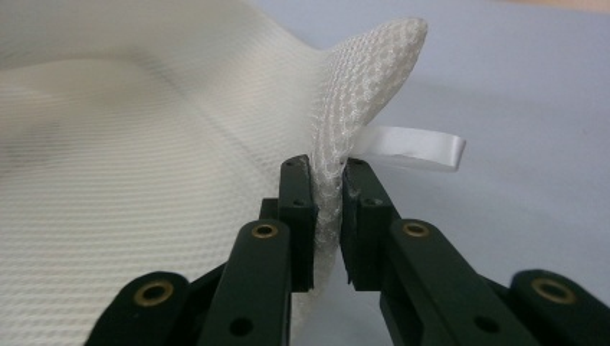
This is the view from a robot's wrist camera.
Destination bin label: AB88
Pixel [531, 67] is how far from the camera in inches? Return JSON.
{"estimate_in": 6.9}

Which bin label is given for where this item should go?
The destination bin label is AB88.

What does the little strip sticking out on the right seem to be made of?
It looks like a smooth, shiny white ribbon, probably a satin-like fabric.

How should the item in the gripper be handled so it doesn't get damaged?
Hold it gently by its thick edge and move it slowly, so the fabric doesn't snag or stretch.

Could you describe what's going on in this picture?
A black two-fingered gripper is pinching the edge of a white, textured mesh fabric item. A small shiny white tab sticks out behind the pinched edge. The background is a plain, pale bluish-grey surface.

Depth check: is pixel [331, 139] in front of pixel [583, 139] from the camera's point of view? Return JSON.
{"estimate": true}

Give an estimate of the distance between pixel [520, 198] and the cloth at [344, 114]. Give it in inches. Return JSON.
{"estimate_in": 3.8}

